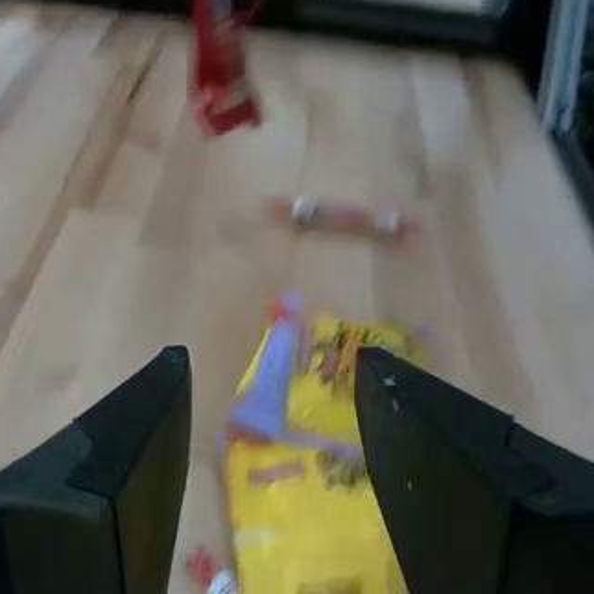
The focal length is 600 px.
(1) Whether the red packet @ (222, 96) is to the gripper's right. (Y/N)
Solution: N
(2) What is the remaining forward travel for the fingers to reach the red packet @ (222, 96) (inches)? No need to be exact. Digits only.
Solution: 7
